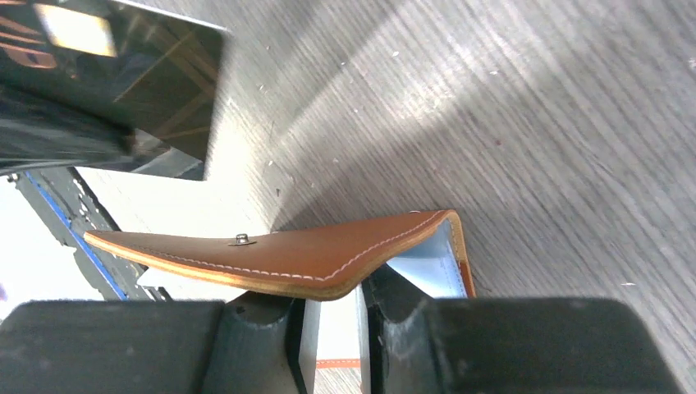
Looking at this photo, would you say the surface at (433, 208) is nearer to the camera than the surface at (255, 203)? Write 1 for yes and 0 for no.
Answer:
1
What's the z-distance of the surface at (87, 212) from the camera? Answer in a sentence.
Answer:
That's 0.291 m.
Report the depth value at the surface at (468, 41). Answer in a sentence.
Answer:
The camera is 0.109 m from the surface at (468, 41).
